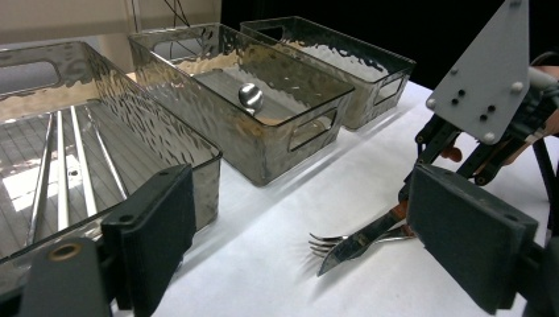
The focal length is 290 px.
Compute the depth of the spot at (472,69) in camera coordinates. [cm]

20.1 cm

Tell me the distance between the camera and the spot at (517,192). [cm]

35.4 cm

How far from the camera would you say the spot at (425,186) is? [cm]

8.7 cm

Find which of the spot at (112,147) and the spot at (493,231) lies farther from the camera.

the spot at (112,147)

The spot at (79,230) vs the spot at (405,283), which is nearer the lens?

the spot at (79,230)

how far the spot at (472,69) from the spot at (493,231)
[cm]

18.2 cm

